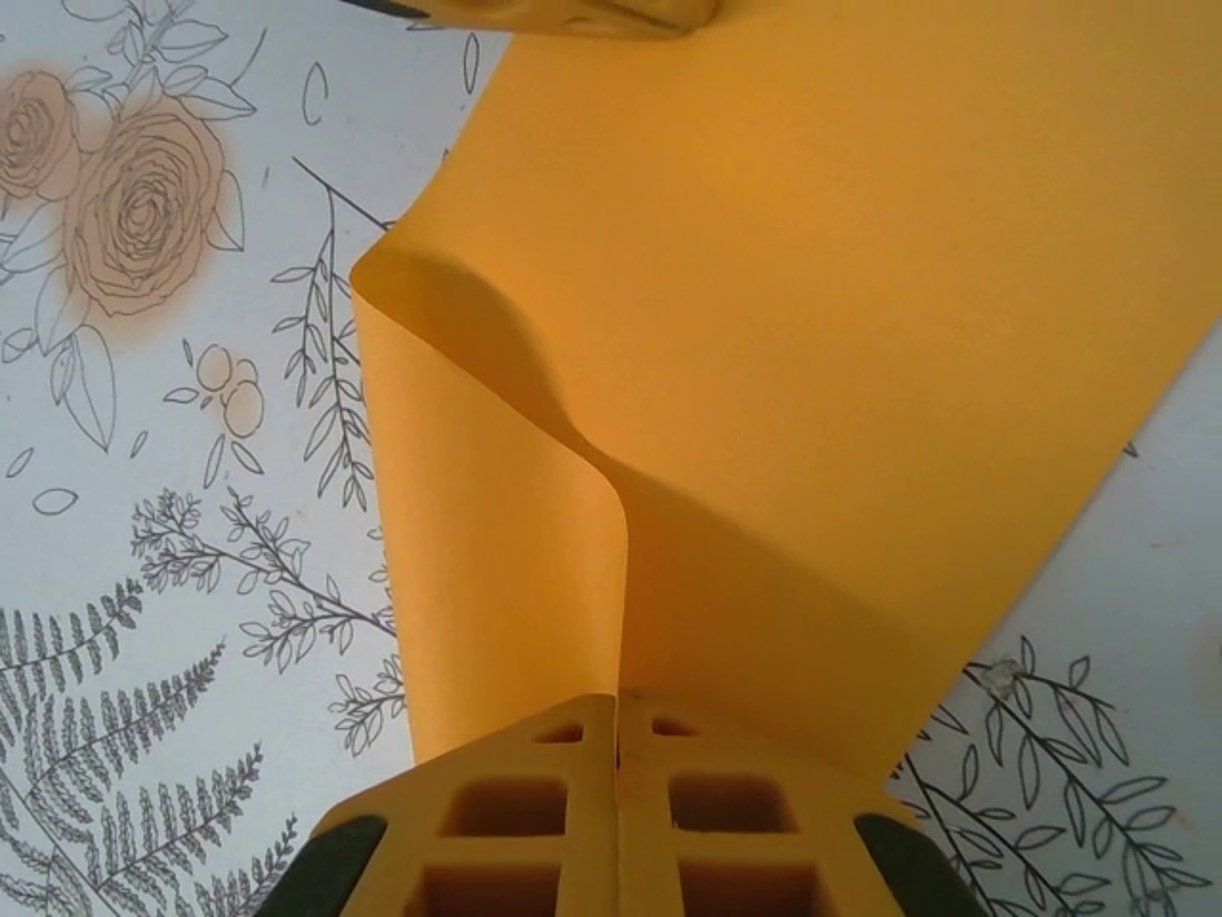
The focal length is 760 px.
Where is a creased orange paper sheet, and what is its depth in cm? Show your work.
Position in the image: (770, 319)
Endpoints: (367, 389), (1161, 389)
Apparent size = 1161 - 367 = 794 px
True size ≈ 10.1 cm
Depth = focal length · true size / apparent size = 760 · 10.1 / 794 = 9.7 cm
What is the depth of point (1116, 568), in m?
0.080
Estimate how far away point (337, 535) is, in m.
0.118
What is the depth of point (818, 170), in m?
0.091
